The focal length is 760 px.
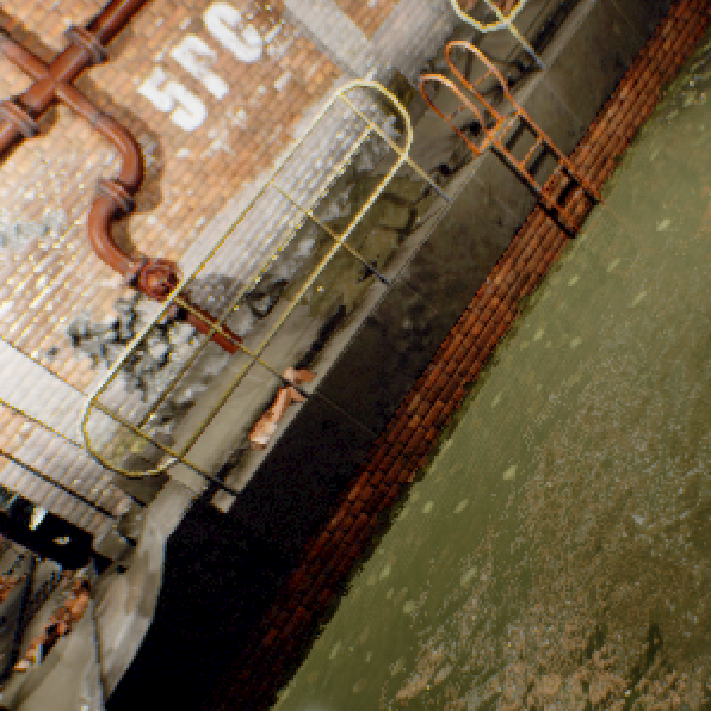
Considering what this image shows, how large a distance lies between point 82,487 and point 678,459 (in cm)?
626

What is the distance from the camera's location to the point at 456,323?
713 cm

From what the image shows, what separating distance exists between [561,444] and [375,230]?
285 cm

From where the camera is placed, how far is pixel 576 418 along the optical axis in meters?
7.58

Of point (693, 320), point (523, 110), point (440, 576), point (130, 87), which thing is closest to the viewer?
point (440, 576)

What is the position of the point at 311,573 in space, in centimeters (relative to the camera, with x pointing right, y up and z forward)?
(-35, -191, 664)

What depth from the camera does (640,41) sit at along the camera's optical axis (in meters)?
7.97

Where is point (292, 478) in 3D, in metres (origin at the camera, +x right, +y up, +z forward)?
(-0.49, -1.06, 6.58)

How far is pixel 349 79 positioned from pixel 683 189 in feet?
13.2

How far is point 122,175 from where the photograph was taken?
8.44 m

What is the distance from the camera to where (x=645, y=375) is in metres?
7.88

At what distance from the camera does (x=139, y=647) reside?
6.11m

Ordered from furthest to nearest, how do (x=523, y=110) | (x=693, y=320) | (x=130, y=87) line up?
(x=130, y=87)
(x=693, y=320)
(x=523, y=110)

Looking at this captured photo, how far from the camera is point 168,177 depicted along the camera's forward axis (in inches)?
344

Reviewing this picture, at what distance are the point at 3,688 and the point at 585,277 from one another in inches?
378

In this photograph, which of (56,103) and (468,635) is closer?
(468,635)

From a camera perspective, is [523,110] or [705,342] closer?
[523,110]

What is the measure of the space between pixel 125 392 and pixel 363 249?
2.86 m

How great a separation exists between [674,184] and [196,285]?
5263mm

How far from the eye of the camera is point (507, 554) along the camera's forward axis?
7.25 meters

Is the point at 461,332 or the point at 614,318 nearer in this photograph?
the point at 461,332

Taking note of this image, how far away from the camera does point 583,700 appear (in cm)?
743

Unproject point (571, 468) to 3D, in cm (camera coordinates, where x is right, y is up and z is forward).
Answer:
(223, -117, 753)
